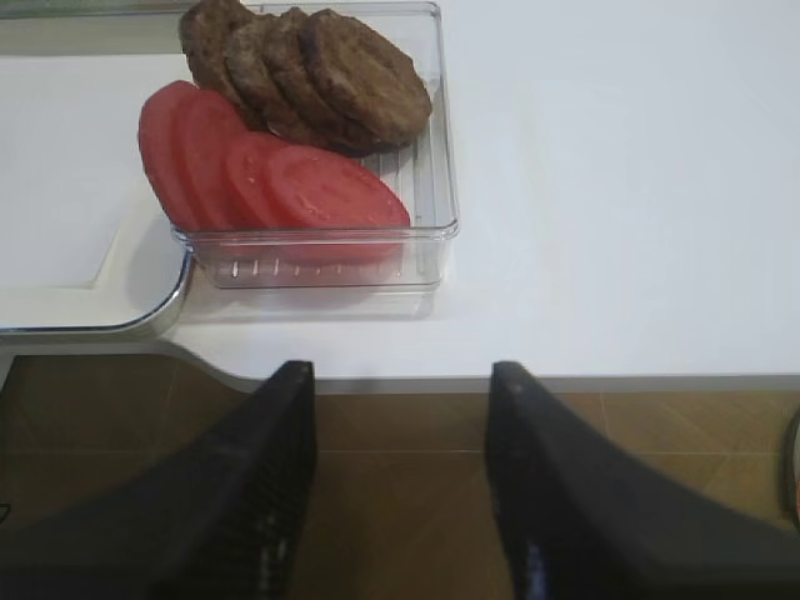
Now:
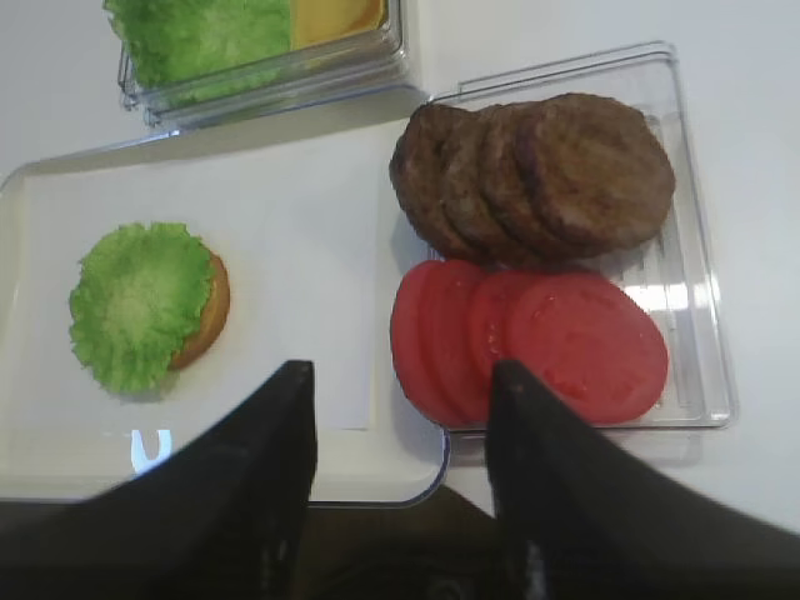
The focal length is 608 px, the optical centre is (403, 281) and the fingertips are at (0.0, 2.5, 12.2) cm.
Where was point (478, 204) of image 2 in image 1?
[258, 61]
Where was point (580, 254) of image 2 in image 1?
[345, 133]
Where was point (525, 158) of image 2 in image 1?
[307, 33]
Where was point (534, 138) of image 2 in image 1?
[317, 21]
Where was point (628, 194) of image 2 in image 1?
[392, 97]
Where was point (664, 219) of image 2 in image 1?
[420, 134]
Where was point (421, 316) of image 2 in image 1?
[177, 115]
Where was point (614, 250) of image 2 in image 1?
[375, 148]
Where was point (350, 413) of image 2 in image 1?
[77, 270]
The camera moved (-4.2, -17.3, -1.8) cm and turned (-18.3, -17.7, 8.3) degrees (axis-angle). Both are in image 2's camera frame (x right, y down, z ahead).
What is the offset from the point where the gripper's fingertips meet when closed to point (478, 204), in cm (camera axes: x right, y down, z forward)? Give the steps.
In image 1: (258, 61)
Lens distortion: small
Corrected for the turn = (258, 61) rotated by (18.3, 17.7, -8.3) degrees = (391, -169)
Parallax in y = -169 - 204 = -373 px
Pixels from centre = -169 - 281 = -450 px
Depth = (focal length * move down - pixels from centre * move ahead) / parallax = (608 * (-17.3) - (-450) * (-1.8)) / (-373) = (-10518.4 - 810) / (-373) = -11328.4 / (-373) = 30.4 cm
Right of the camera = (x - centre x) * depth / focal length = (478 - 403) * 30.4 / 608 = 3.8 cm
Down from the camera = (y - centre y) * depth / focal length = (204 - 281) * 30.4 / 608 = -3.8 cm
Offset = (right, down, depth) - fingertips = (3.8, -3.8, 30.4) - (0.0, 2.5, 12.2) = (3.8, -6.3, 18.2) cm
Between the fingers? no
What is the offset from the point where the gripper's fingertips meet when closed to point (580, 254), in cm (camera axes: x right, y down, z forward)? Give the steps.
In image 1: (345, 133)
Lens distortion: small
Corrected for the turn = (345, 133) rotated by (18.3, 17.7, -8.3) degrees = (501, -106)
Parallax in y = -106 - 254 = -360 px
Pixels from centre = -106 - 281 = -387 px
Depth = (focal length * move down - pixels from centre * move ahead) / parallax = (608 * (-17.3) - (-387) * (-1.8)) / (-360) = (-10518.4 - 696.6) / (-360) = -11215 / (-360) = 31.2 cm
Right of the camera = (x - centre x) * depth / focal length = (580 - 403) * 31.2 / 608 = 9.1 cm
Down from the camera = (y - centre y) * depth / focal length = (254 - 281) * 31.2 / 608 = -1.4 cm
Offset = (right, down, depth) - fingertips = (9.1, -1.4, 31.2) - (0.0, 2.5, 12.2) = (9.1, -3.9, 19.0) cm
Between the fingers? no
